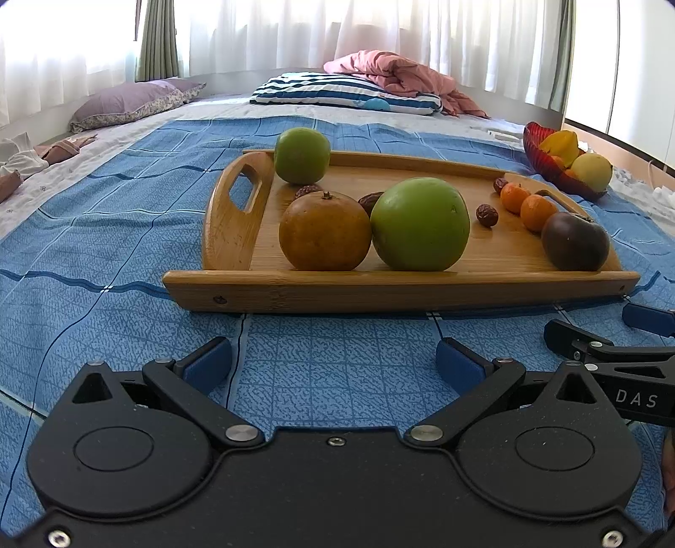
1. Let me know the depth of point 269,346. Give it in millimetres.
149 mm
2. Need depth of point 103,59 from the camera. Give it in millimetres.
846 mm
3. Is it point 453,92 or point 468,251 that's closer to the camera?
point 468,251
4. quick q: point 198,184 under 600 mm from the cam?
yes
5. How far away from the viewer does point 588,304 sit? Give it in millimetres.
192 mm
